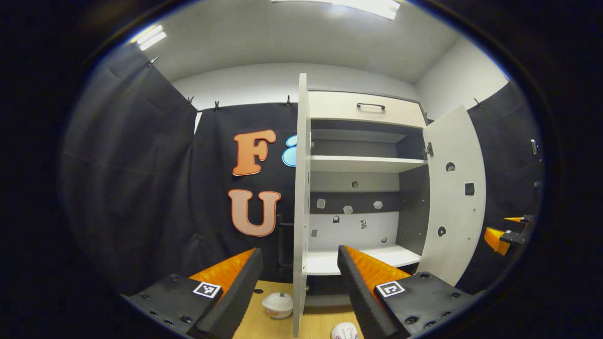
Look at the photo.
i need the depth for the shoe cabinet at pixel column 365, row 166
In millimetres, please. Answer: 613 mm
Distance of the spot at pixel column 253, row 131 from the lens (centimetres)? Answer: 104.8 cm
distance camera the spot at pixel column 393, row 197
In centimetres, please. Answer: 68.0 cm
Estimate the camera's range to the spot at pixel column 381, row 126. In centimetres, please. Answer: 59.1 cm
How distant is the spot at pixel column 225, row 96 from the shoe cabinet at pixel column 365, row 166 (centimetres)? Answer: 195.9 cm
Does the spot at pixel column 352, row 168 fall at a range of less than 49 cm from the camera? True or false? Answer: False
